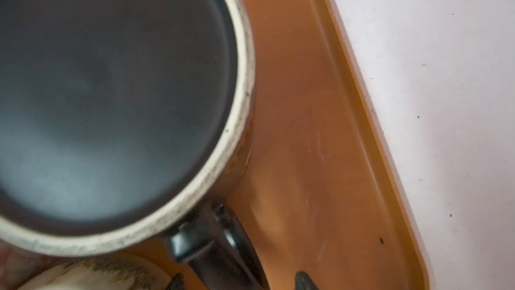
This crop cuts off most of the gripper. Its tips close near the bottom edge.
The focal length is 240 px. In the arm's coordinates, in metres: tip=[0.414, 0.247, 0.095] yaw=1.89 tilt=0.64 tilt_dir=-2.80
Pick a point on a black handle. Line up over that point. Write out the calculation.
Black handle: at (210, 243)
Where the gripper would land: (232, 286)
Offset right in the picture ≈ -0.008 m
Offset up in the picture ≈ 0.018 m
Picture right, in the arm's axes = (cos(yaw), sin(yaw)) = (cos(1.89), sin(1.89)) = (-0.314, 0.949)
Picture up, in the arm's axes = (-sin(yaw), cos(yaw)) = (-0.949, -0.314)
Move = offset right × picture right + offset up × picture up = -0.008 × (-0.314, 0.949) + 0.018 × (-0.949, -0.314) = (-0.015, -0.013) m
Target = tip + move = (0.414, 0.247) + (-0.015, -0.013) = (0.399, 0.234) m
Distance to move = √((-0.015)² + (-0.013)²) = 0.01985 m
Lined up to begin with (within 0.02 m)? 0.01985 < 0.02, so yes
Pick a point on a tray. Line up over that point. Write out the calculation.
Tray: at (315, 199)
Where the gripper would land: (232, 286)
Offset right in the picture ≈ 0.057 m
Offset up in the picture ≈ 0.029 m
Picture right, in the arm's axes = (cos(yaw), sin(yaw)) = (cos(1.89), sin(1.89)) = (-0.314, 0.949)
Picture up, in the arm's axes = (-sin(yaw), cos(yaw)) = (-0.949, -0.314)
Move = offset right × picture right + offset up × picture up = 0.057 × (-0.314, 0.949) + 0.029 × (-0.949, -0.314) = (-0.045, 0.045) m
Target = tip + move = (0.414, 0.247) + (-0.045, 0.045) = (0.369, 0.292) m
Distance to move = √((-0.045)² + 0.045²) = 0.064 m
Lined up to begin with (within 0.02 m)? 0.064 ≥ 0.02, so no
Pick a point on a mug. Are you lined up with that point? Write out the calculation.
Mug: at (91, 73)
Where the gripper would land: (232, 286)
Offset right in the picture ≈ -0.045 m
Offset up in the picture ≈ 0.069 m
Picture right, in the arm's axes = (cos(yaw), sin(yaw)) = (cos(1.89), sin(1.89)) = (-0.314, 0.949)
Picture up, in the arm's axes = (-sin(yaw), cos(yaw)) = (-0.949, -0.314)
Move = offset right × picture right + offset up × picture up = -0.045 × (-0.314, 0.949) + 0.069 × (-0.949, -0.314) = (-0.051, -0.064) m
Target = tip + move = (0.414, 0.247) + (-0.051, -0.064) = (0.363, 0.183) m
Distance to move = √((-0.051)² + (-0.064)²) = 0.082 m
Lined up (within 0.02 m)? 0.082 ≥ 0.02, so no
